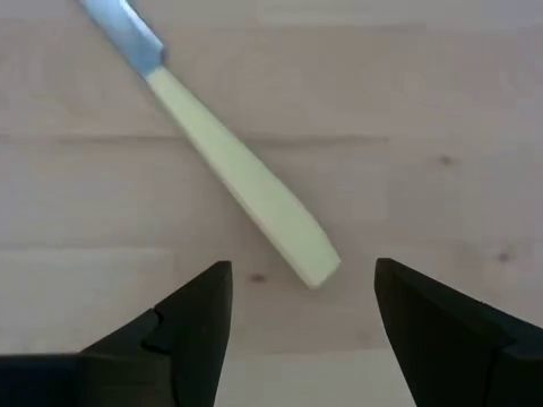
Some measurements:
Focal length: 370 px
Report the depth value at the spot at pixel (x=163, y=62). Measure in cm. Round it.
15 centimeters.
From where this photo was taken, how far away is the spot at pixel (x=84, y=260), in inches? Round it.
6 inches.
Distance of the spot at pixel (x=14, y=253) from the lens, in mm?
147 millimeters.
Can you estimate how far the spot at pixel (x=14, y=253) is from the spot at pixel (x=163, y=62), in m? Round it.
0.10 meters.
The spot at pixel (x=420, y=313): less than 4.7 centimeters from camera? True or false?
False.
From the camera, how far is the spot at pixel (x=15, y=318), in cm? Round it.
15 centimeters.
